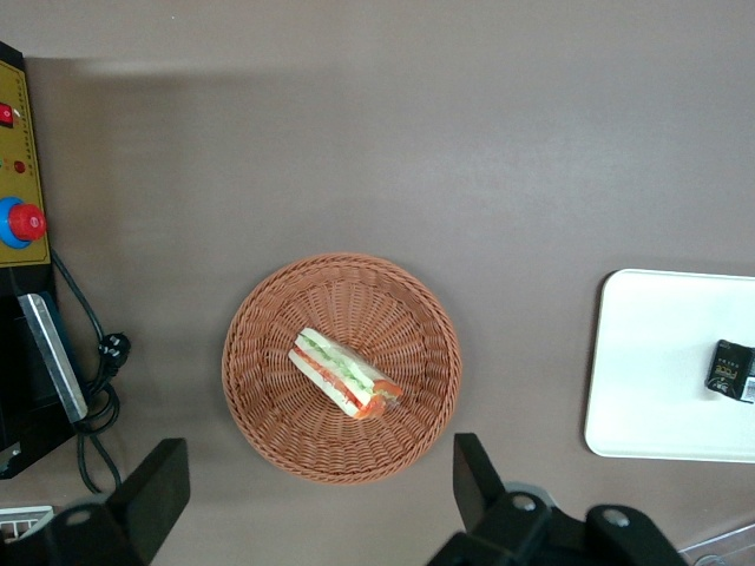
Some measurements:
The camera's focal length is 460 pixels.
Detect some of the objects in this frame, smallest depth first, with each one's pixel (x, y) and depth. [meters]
sandwich: [362, 392]; 0.497 m
round wicker basket: [369, 304]; 0.596 m
black power cable: [104, 402]; 0.609 m
white tray: [658, 333]; 0.628 m

